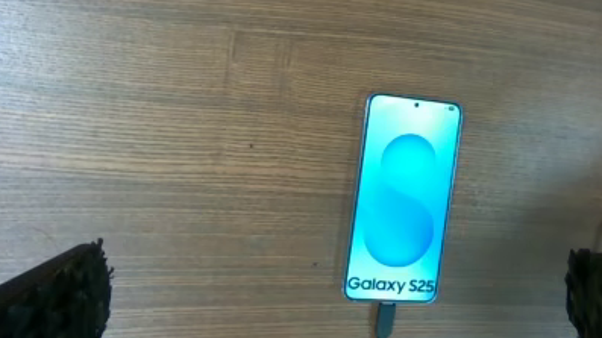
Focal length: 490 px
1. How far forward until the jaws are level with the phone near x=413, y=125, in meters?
Roughly 0.231 m.
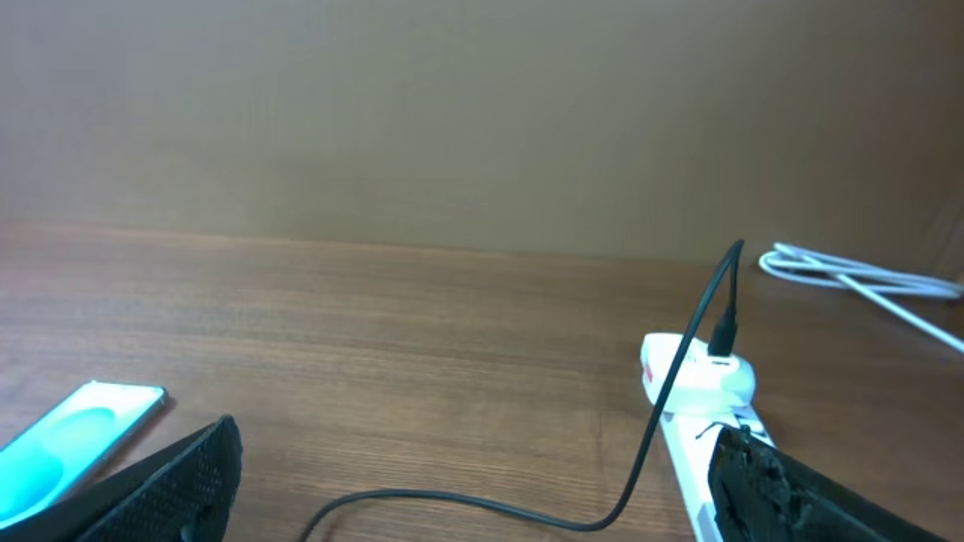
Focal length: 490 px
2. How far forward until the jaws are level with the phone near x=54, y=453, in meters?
Roughly 0.159 m.
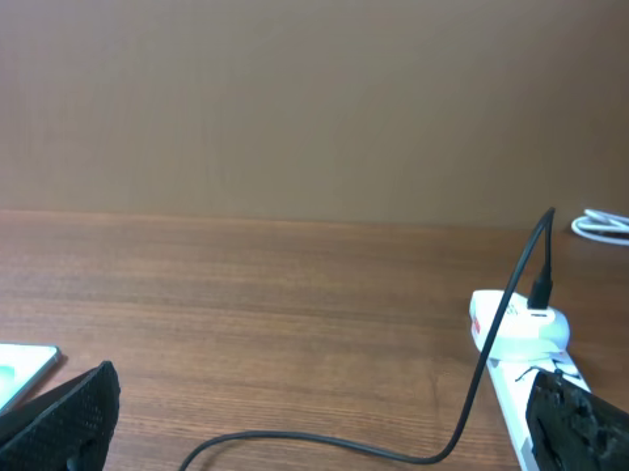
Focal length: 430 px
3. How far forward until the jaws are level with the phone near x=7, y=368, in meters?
Roughly 0.195 m.
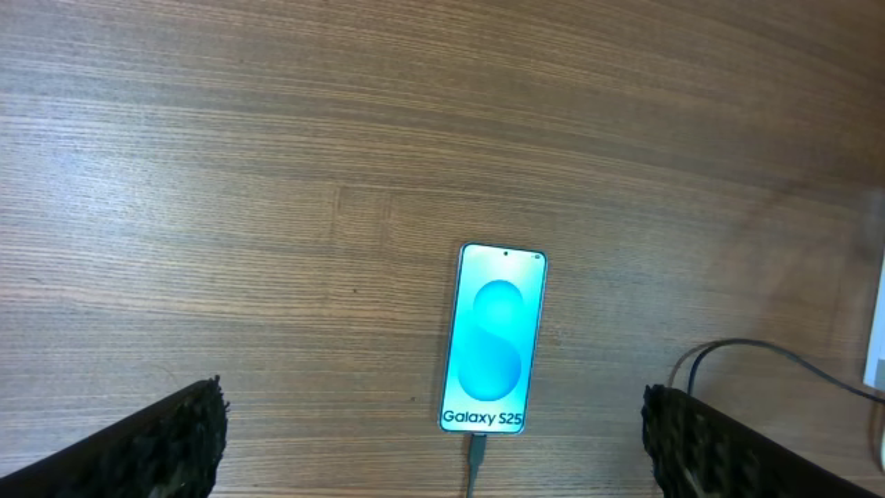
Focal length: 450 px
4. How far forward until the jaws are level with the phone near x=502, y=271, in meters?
Roughly 0.231 m.
